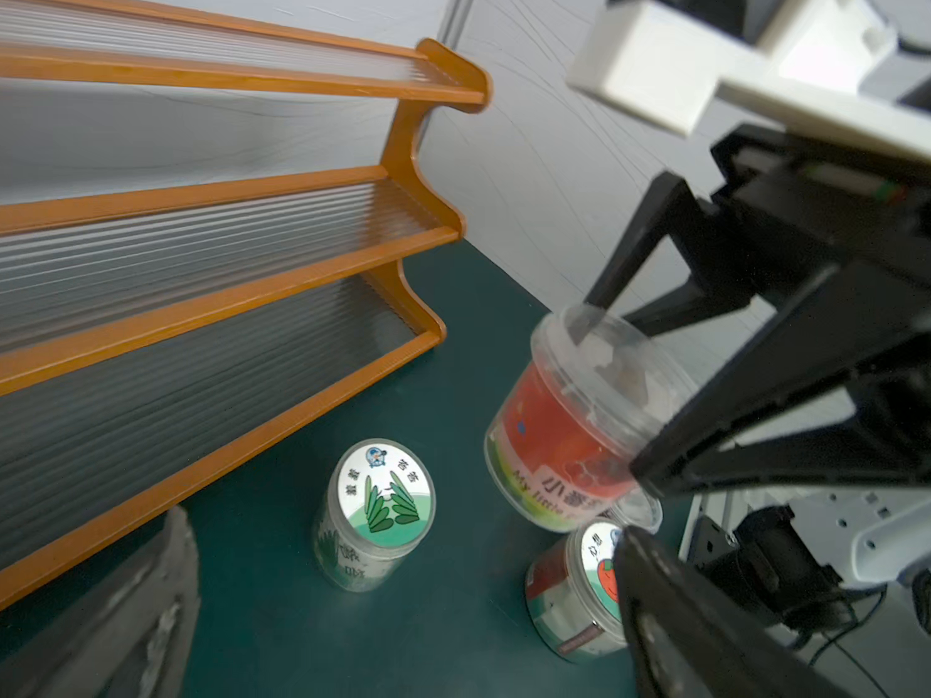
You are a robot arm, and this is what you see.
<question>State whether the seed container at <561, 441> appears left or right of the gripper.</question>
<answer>right</answer>
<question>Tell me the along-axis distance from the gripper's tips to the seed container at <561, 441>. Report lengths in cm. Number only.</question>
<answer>4.8</answer>
